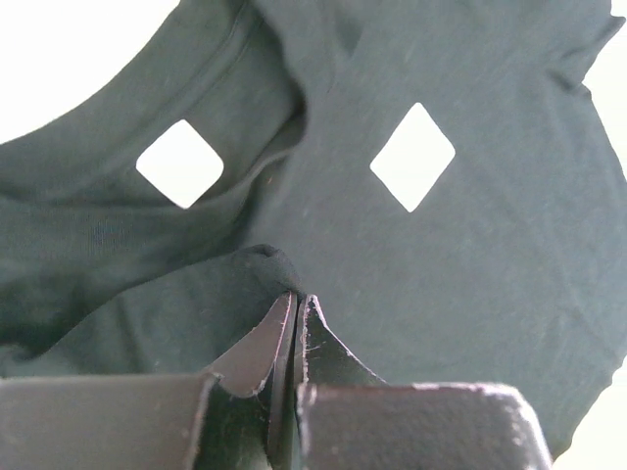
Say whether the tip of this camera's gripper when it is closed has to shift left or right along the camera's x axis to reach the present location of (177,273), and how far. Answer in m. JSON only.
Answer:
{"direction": "left", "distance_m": 0.067}

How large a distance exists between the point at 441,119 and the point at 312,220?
110 mm

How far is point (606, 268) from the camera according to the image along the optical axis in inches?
15.79

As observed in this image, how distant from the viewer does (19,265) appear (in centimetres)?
16.8

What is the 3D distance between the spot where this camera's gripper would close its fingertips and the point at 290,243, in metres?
0.08

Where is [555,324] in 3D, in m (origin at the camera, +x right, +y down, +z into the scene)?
(0.241, 0.088, 0.385)

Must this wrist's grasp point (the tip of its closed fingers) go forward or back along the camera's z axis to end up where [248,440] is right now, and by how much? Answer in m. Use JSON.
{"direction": "back", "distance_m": 0.096}

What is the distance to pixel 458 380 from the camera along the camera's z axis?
1.100ft

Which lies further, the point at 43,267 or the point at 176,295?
the point at 176,295

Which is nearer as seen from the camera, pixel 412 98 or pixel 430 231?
pixel 412 98

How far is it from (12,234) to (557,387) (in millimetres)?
508

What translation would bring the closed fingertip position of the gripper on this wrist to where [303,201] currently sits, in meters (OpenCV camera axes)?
(-0.001, -0.046, 0.072)

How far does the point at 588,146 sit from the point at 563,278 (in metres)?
0.13

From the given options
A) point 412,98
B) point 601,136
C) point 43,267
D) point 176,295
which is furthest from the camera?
point 601,136

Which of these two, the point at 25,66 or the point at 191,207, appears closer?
the point at 25,66

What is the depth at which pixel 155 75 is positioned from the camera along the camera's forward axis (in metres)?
0.17

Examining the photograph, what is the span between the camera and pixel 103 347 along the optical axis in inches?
7.55

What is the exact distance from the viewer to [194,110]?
182mm

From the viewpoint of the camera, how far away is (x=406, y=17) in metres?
0.22

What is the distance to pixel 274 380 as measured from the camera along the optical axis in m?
0.07

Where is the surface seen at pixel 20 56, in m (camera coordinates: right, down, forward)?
(-0.118, -0.071, 0.148)

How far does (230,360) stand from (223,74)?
0.485ft

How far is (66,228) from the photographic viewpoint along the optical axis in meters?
0.17

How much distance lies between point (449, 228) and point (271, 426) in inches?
9.52

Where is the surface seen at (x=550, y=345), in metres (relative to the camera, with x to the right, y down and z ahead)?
(0.238, 0.111, 0.391)

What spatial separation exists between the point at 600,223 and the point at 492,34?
0.775 feet

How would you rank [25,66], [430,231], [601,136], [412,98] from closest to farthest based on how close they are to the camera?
[25,66], [412,98], [430,231], [601,136]
